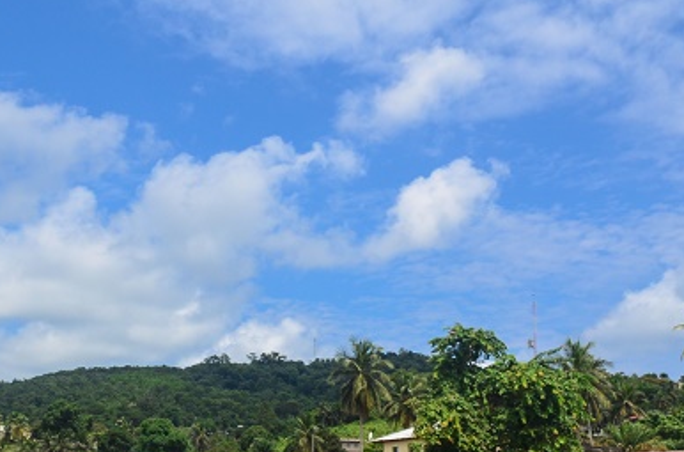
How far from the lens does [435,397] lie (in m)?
68.2

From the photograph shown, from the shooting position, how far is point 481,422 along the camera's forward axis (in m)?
58.6

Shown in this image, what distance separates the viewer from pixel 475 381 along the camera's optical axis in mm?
62891

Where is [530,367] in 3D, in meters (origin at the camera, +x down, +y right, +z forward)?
(9.06, 11.95, 59.32)

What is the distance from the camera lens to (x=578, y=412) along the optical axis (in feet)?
190

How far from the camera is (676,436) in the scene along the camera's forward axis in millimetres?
75596

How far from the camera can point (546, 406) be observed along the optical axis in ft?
187

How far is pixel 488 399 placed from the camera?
60.0 meters

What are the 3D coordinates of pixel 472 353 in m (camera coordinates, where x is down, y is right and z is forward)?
(9.61, 9.72, 69.77)

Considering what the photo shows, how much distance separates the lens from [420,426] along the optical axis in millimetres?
61285

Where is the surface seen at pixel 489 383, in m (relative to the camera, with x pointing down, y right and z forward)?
(10.27, 9.56, 60.34)

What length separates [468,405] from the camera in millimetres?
59675
